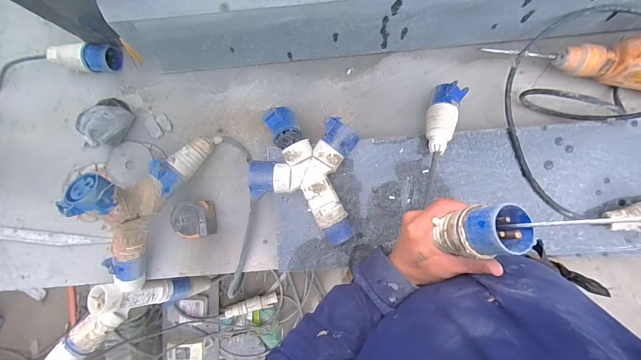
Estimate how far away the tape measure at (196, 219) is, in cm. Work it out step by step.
Endpoints: (169, 219), (217, 219)
True size ≈ 8.5 cm
Size in pixels = 217 − 169 = 48 px
Focal length ≈ 310 px
Distance from the camera = focal length × true size / size in pixels = 310 × 8.5 / 48 = 54.9 cm
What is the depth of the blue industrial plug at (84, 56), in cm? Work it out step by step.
Endpoints: (45, 55), (123, 59)
True size ≈ 14.1 cm
Size in pixels = √((123 − 45)² + (59 − 55)²) = 78 px
Distance from the camera = focal length × true size / size in pixels = 310 × 14.1 / 78 = 56.0 cm
